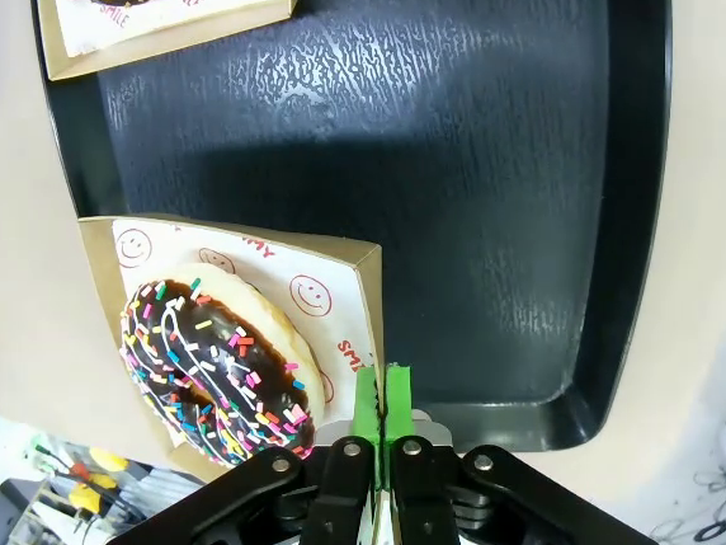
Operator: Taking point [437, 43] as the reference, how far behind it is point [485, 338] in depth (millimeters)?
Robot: 69 millimeters
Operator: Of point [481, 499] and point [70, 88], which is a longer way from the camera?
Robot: point [70, 88]
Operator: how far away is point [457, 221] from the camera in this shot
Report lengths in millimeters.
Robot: 211 millimeters
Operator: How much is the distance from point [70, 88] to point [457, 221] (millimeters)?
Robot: 212 millimeters
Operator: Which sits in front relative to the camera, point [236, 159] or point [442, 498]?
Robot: point [442, 498]
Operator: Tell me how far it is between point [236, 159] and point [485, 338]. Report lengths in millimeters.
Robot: 159 millimeters
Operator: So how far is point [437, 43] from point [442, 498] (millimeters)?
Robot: 166 millimeters
